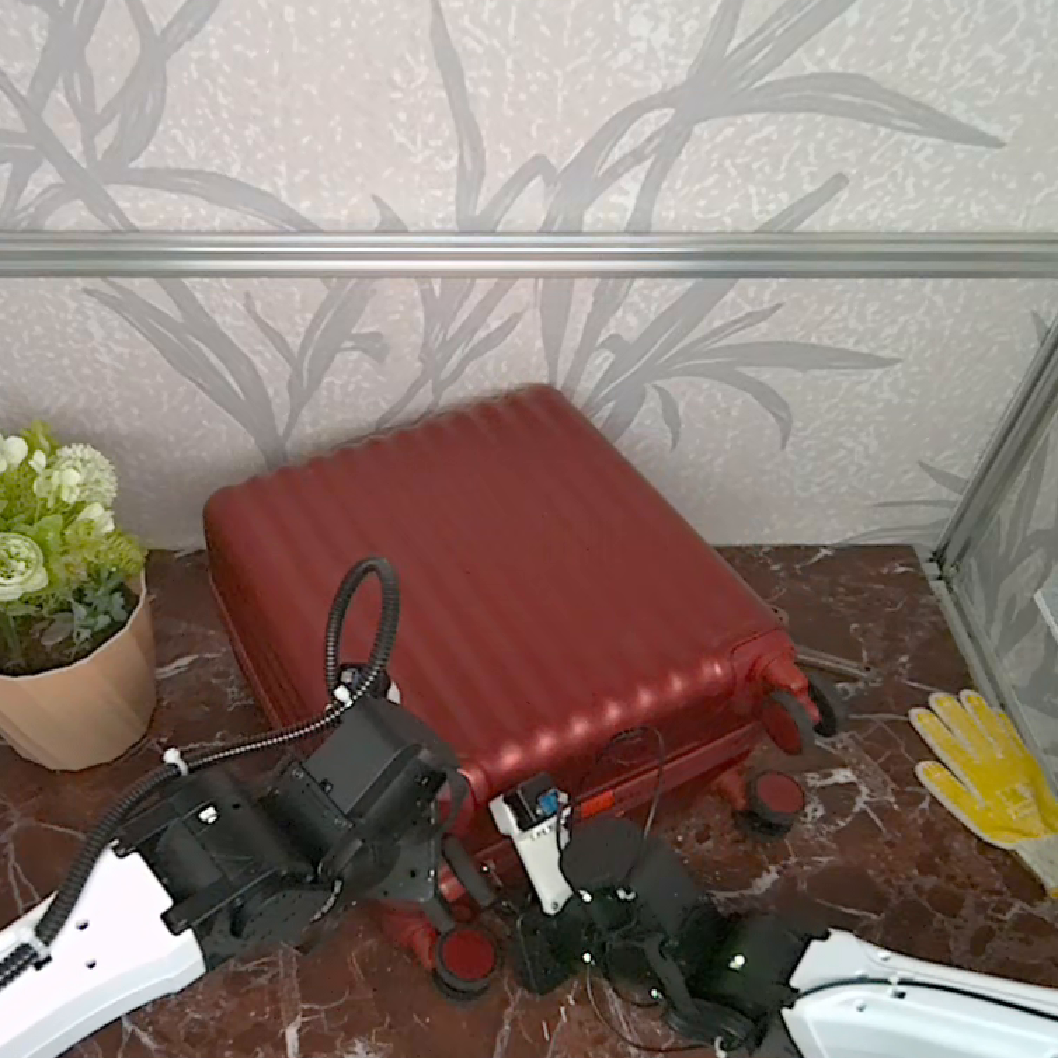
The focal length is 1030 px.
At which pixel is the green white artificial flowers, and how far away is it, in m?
(52, 567), 0.862 m
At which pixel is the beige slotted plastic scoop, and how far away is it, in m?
(828, 618), 1.178 m
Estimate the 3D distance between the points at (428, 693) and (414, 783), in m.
0.265
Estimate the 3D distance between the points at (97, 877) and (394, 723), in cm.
16.1
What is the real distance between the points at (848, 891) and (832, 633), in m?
0.319
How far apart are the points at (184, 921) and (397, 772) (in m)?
0.131
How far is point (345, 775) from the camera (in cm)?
52.8
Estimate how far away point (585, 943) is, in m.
0.700
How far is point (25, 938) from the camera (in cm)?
45.2
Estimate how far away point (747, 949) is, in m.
0.617
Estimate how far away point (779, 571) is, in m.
1.221
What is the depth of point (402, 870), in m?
0.642
